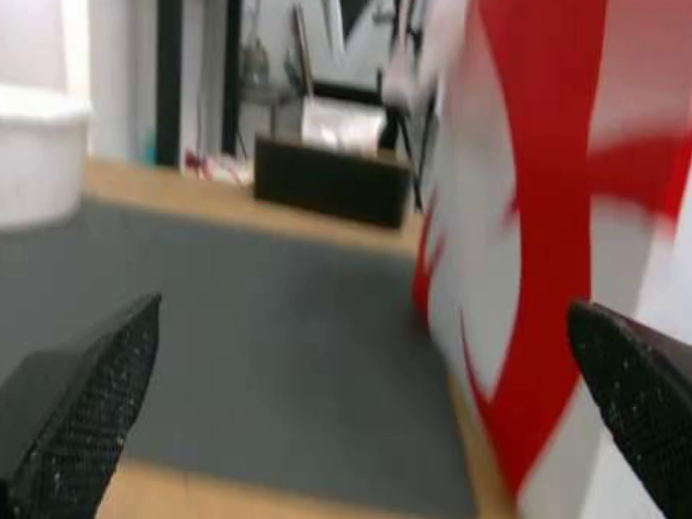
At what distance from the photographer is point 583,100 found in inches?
8.11

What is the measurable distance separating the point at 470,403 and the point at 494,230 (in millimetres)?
90

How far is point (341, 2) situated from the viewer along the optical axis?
1261 millimetres

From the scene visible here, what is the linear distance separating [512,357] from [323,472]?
4.14 inches

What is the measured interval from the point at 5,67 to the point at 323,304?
0.67 m

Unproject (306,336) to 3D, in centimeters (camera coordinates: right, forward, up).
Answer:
(-3.2, 38.4, -4.6)

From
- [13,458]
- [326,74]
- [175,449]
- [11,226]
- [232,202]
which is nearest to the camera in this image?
[13,458]

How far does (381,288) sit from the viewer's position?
50.5cm

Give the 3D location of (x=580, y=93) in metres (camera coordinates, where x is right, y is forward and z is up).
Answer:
(0.096, 0.207, 0.051)

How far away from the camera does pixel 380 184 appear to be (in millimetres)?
686

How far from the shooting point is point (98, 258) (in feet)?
1.49

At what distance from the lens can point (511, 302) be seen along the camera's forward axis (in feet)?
0.82

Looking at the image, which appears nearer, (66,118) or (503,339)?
(503,339)

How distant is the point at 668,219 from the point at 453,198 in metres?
0.17

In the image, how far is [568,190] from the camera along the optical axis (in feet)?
0.69

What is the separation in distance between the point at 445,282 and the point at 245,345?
0.15 meters

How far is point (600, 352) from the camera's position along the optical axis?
0.356 feet

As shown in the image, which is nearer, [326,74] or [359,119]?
[359,119]

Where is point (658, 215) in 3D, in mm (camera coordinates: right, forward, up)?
(104, 168, 11)

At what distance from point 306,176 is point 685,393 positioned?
2.112ft

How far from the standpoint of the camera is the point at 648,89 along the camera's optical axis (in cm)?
17.7

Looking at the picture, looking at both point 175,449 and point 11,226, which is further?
point 11,226

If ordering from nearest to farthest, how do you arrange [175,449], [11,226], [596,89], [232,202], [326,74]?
[596,89]
[175,449]
[11,226]
[232,202]
[326,74]
